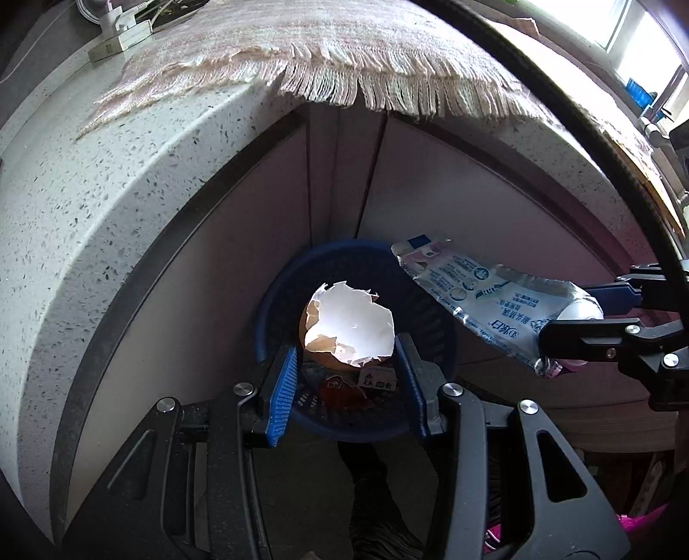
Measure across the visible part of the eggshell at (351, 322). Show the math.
Real size ≈ 3.8 cm
Edges: (332, 369), (365, 290)
Apparent size = √((365 - 332)² + (369 - 290)²) = 86 px
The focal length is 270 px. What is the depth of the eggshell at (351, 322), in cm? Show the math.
Distance from the camera = focal length × real size / apparent size = 270 × 3.8 / 86 = 11.9 cm
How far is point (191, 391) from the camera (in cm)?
22.1
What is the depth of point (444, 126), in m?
0.186
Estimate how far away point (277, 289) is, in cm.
31.3
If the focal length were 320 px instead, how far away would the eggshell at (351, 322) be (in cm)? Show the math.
Distance from the camera = focal length × real size / apparent size = 320 × 3.8 / 86 = 14.1 cm
